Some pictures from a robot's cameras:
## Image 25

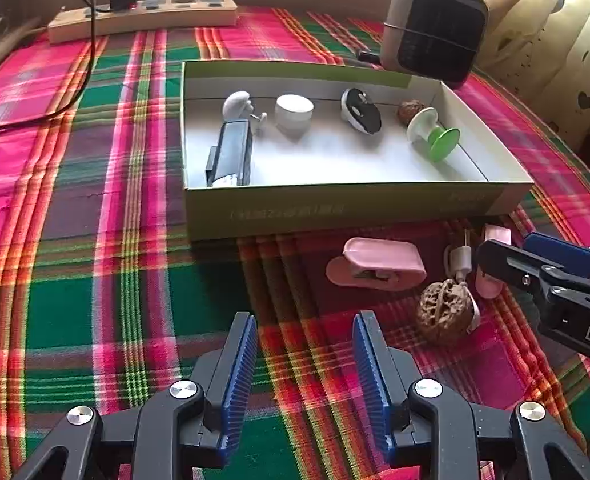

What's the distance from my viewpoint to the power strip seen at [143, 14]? 346 millimeters or so.
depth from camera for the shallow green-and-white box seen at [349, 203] 181 millimeters.
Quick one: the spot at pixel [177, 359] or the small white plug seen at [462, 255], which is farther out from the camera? The small white plug seen at [462, 255] is the more distant one.
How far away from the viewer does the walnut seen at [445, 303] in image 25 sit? The depth is 152 millimeters.
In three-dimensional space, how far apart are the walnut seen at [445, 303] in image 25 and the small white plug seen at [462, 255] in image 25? It's about 46 millimeters.
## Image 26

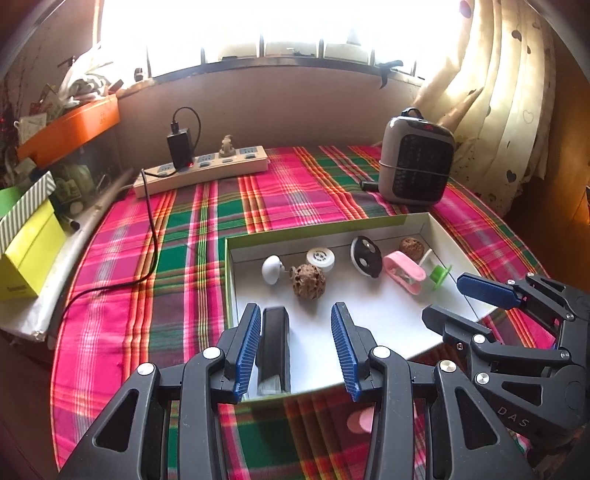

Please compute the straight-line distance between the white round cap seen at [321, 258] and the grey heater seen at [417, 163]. Roughly 203 millimeters in a straight line.
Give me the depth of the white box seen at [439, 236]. The white box seen at [439, 236] sits about 234 millimeters away.
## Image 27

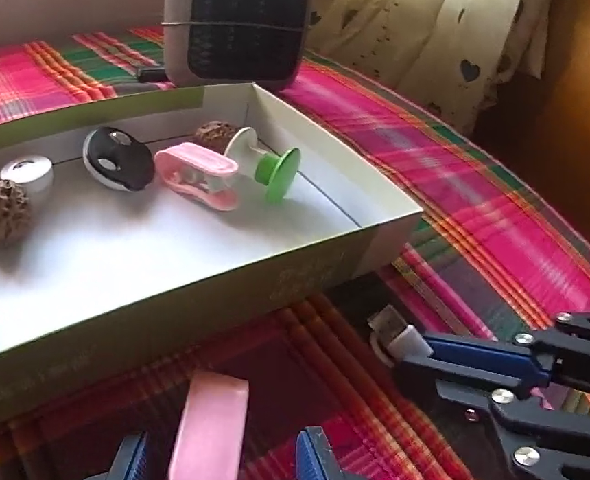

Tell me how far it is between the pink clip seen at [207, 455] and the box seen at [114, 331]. The distance is about 45 millimeters.
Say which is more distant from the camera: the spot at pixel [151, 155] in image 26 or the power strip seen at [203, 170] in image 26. The spot at pixel [151, 155] in image 26 is deeper.
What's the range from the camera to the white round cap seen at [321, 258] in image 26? About 213 millimeters.
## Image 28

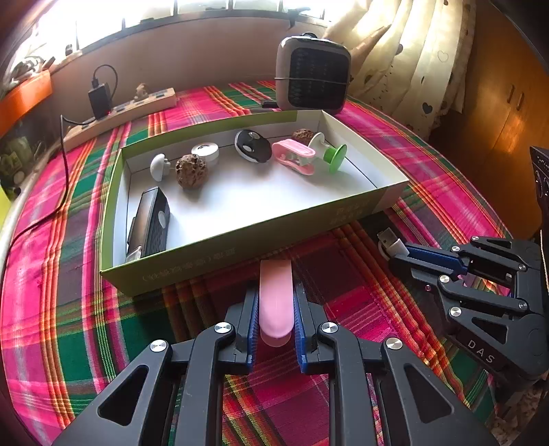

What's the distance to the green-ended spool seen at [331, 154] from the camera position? 187 millimeters, roughly.
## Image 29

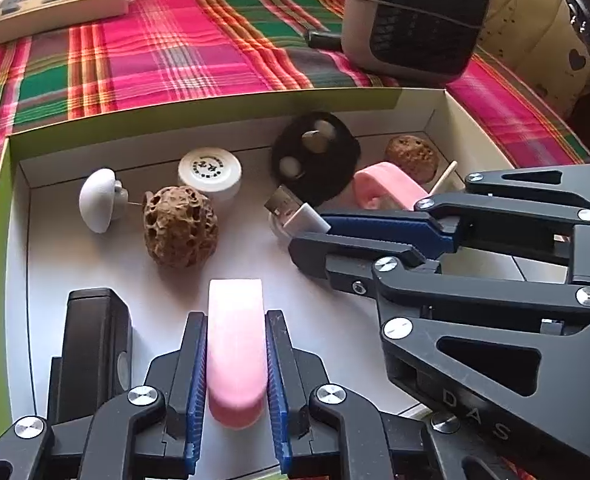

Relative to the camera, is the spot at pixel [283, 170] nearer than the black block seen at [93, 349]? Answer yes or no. no
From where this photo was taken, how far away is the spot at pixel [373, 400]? Around 130 millimeters.
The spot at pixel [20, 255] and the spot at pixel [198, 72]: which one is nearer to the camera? The spot at pixel [20, 255].
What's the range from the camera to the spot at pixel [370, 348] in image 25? I'd say 98 millimeters.
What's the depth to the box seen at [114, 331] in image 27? Estimated at 113 millimeters.
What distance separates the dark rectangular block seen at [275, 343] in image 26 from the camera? The camera is 145 millimeters from the dark rectangular block seen at [275, 343] in image 26.
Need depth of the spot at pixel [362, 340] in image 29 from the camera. Looks like 144 millimeters.
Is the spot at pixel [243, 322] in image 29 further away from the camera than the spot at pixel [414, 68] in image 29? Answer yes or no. no
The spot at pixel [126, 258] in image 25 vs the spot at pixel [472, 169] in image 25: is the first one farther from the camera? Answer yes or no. no
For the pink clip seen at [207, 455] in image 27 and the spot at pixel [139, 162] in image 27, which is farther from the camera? That's the spot at pixel [139, 162] in image 27.
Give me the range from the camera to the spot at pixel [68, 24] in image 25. Depth: 312 millimeters.
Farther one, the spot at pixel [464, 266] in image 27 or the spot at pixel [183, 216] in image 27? The spot at pixel [464, 266] in image 27 is more distant.
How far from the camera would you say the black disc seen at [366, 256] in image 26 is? 213 millimeters from the camera.
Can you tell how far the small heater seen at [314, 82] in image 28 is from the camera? The small heater seen at [314, 82] in image 28 sits about 253 millimeters away.
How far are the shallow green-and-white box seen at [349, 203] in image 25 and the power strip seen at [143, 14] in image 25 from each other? Roughly 379 millimeters.
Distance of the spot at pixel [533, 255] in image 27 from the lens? The depth is 292 millimeters.
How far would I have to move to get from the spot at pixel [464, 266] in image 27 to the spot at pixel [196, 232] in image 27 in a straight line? I get 157 millimeters.
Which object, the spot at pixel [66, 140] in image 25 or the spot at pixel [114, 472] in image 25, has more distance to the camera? The spot at pixel [66, 140] in image 25 is farther.
